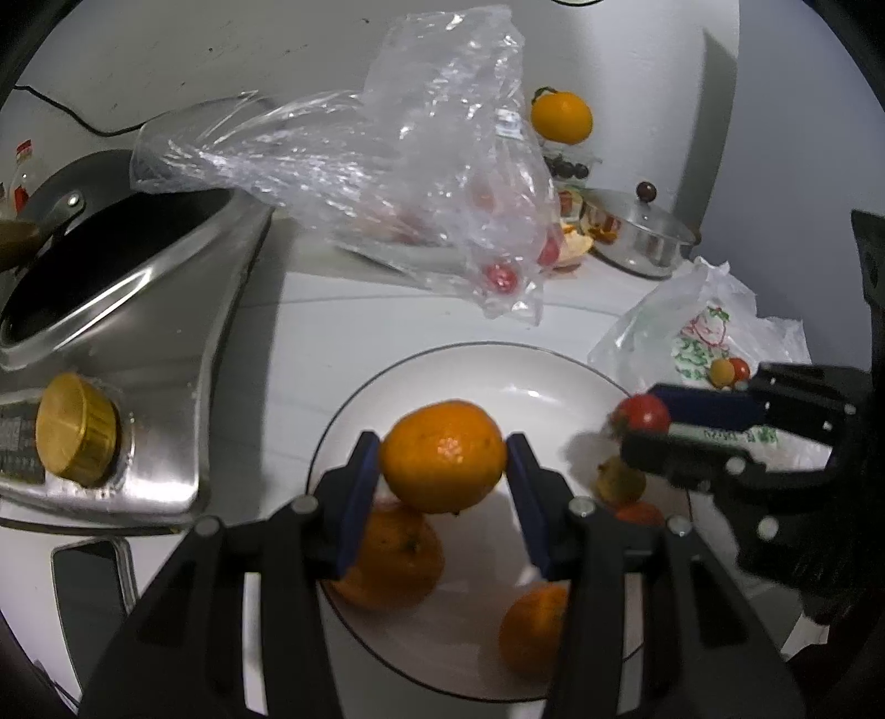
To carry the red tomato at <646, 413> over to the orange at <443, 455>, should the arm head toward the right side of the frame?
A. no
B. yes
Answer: A. no
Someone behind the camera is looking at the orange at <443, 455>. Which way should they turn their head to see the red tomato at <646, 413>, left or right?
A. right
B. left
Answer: A. right
